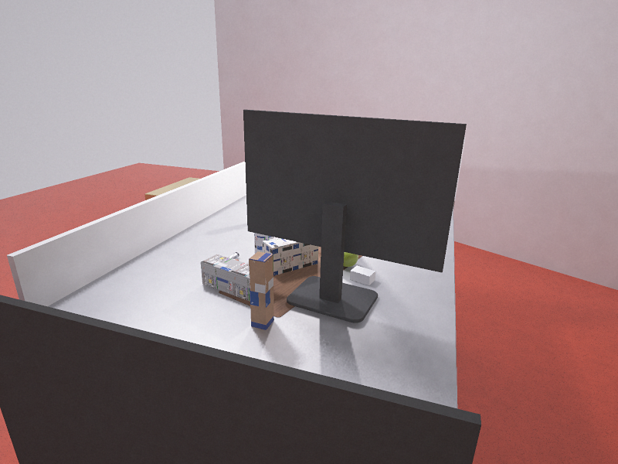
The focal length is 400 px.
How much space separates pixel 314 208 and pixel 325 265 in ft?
0.501

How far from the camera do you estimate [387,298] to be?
3.656 feet

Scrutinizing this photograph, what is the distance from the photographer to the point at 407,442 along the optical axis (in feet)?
1.990

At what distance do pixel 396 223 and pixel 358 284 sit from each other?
0.304 metres

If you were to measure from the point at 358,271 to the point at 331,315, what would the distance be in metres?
0.220

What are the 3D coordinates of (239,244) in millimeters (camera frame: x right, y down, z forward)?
(-251, 46, 1442)

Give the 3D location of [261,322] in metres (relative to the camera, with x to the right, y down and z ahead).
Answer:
(-0.115, 0.219, 0.956)

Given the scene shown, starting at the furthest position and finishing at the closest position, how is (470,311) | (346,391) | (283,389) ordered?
(470,311) → (283,389) → (346,391)

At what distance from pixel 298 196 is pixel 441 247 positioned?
378mm

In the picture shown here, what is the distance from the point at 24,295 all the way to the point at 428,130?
40.54 inches

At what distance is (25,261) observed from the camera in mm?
962

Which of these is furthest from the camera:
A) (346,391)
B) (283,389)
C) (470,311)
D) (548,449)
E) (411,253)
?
(470,311)

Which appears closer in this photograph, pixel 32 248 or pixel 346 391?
pixel 346 391

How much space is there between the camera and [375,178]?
93.1cm

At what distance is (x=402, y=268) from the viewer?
1.289 m

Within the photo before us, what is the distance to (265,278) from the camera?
0.909 meters

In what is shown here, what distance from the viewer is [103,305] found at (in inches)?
41.16

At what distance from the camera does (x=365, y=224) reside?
3.219 feet

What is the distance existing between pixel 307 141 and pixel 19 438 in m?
1.033

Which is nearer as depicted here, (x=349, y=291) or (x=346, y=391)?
(x=346, y=391)

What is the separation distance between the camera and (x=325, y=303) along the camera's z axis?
1059 millimetres

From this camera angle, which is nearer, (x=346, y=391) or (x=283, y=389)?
(x=346, y=391)

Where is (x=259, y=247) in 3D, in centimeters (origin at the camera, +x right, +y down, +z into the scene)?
(-16.3, 5.2, 130.1)
